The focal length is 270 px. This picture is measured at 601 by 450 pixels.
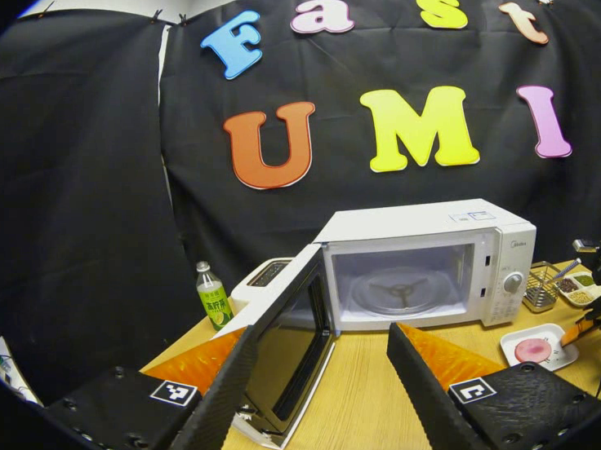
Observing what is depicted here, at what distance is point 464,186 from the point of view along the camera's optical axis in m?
0.657

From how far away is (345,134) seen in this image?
720mm

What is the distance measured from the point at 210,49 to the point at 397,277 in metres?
1.070

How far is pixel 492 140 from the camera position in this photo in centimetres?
59.6

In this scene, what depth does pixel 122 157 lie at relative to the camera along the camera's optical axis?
0.650 metres

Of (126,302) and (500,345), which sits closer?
(500,345)

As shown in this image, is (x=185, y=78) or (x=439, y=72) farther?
(x=185, y=78)

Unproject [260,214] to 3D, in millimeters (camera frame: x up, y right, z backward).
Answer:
(35, -124, -805)

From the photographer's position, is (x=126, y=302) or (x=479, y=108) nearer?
(x=479, y=108)

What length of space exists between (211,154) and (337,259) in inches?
22.90

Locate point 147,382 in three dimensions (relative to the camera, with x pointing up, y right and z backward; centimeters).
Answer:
(-6.8, -6.1, -6.9)

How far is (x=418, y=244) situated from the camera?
1.249ft

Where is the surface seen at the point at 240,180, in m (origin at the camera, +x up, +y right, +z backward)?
(0.156, -0.190, -0.793)

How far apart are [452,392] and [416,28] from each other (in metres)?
1.019

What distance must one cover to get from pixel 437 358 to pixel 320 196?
698 millimetres

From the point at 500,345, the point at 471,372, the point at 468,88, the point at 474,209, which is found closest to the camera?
the point at 471,372

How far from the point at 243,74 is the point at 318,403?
100.7cm

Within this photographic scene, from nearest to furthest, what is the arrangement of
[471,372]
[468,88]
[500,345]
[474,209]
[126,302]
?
1. [471,372]
2. [500,345]
3. [474,209]
4. [468,88]
5. [126,302]

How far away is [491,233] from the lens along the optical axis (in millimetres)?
350

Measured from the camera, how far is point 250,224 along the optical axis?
0.814 m

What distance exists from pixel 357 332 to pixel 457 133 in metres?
0.682

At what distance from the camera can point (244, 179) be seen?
790 millimetres

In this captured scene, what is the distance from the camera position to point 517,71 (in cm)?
49.2
